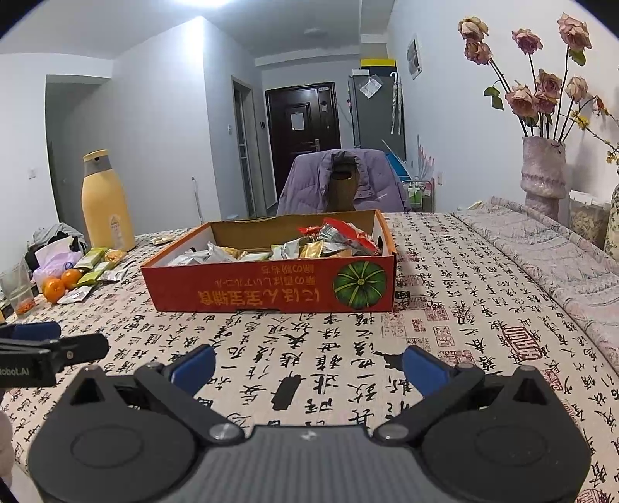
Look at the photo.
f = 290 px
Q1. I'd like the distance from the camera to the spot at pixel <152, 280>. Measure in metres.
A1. 0.35 meters

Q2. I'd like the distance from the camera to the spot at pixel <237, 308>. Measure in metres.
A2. 0.35 meters

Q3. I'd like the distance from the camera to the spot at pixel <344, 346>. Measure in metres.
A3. 0.28 meters

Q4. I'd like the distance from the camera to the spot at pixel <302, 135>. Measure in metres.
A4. 4.39 meters

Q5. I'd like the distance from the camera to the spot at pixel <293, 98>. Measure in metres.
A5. 4.13 meters

